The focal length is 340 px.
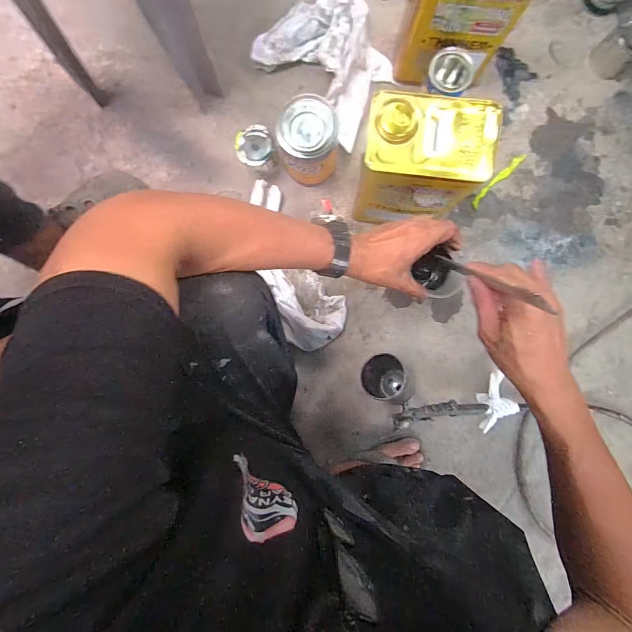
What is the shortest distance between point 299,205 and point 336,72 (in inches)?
10.07

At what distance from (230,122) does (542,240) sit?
0.670 meters

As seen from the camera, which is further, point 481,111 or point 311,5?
point 311,5

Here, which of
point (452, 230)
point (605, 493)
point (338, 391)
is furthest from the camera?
point (338, 391)

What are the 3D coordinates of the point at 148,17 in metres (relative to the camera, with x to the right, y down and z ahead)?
(-0.250, -0.445, 0.509)

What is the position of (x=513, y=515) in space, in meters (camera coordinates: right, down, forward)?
(0.391, 0.394, 0.674)

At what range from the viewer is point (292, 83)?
0.698 meters

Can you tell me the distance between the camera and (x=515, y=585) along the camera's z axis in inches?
12.80

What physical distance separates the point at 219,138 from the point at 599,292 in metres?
0.822

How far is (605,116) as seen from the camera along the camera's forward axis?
66.6 centimetres

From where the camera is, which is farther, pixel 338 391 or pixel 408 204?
pixel 338 391

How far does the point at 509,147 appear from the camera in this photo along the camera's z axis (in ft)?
2.223

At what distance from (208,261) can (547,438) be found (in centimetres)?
35.9

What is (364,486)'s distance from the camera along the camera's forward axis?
17.74 inches

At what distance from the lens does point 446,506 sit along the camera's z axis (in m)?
0.417

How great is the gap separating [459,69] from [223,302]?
56.1cm

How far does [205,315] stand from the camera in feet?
0.975

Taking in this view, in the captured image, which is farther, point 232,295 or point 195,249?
point 232,295

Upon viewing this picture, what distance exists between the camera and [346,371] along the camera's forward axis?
70.6 centimetres

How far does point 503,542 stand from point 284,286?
1.648 ft

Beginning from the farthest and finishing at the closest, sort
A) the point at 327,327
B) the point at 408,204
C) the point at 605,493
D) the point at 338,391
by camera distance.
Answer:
the point at 338,391, the point at 327,327, the point at 408,204, the point at 605,493

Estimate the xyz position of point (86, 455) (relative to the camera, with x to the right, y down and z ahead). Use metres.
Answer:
(-0.146, 0.089, 0.217)

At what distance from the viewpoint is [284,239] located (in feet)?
1.100
